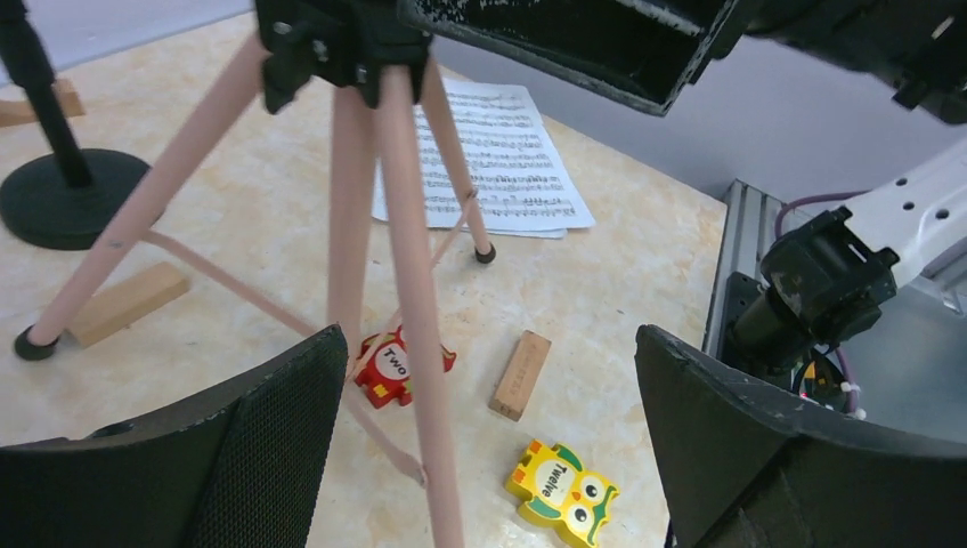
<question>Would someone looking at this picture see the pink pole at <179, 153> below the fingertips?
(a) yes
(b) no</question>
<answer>(b) no</answer>
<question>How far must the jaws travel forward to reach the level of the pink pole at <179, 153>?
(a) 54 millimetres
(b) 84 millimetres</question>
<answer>(b) 84 millimetres</answer>
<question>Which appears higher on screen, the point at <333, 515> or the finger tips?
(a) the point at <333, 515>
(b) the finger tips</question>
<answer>(b) the finger tips</answer>
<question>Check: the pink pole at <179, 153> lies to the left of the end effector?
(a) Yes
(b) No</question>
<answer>(a) Yes</answer>
